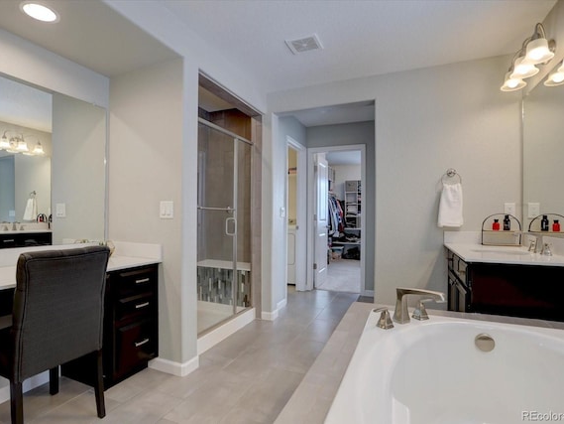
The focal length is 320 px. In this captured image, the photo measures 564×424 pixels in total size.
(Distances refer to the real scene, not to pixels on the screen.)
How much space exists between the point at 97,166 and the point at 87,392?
1598mm

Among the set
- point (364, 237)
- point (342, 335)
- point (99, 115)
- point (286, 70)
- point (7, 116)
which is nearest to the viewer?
point (342, 335)

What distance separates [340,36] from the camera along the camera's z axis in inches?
94.3

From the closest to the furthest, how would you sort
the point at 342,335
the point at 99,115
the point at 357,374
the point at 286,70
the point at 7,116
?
the point at 357,374 → the point at 342,335 → the point at 7,116 → the point at 99,115 → the point at 286,70

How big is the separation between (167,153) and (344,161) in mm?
6422

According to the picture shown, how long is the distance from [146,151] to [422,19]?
2.17 meters

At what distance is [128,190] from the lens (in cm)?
242

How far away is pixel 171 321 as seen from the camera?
2.25m

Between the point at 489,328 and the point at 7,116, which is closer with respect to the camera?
the point at 489,328

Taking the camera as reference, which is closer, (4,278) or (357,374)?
(357,374)

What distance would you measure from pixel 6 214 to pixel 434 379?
2593 mm

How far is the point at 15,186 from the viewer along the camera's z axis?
1989 mm

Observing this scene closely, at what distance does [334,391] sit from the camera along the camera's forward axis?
1.07 meters

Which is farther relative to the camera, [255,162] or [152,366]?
[255,162]

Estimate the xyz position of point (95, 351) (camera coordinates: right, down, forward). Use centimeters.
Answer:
(-102, 76, 170)

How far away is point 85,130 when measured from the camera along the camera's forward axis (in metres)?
2.40

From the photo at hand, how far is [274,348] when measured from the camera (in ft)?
8.82

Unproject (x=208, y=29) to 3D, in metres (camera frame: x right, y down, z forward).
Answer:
(-0.53, -1.32, 2.28)

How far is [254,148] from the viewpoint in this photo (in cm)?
344

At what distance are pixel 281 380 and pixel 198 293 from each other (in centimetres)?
108

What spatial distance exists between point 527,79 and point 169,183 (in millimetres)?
2864

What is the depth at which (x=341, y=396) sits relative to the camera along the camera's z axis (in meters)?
0.99

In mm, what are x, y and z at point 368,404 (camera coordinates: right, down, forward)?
(273, 613, 1023)
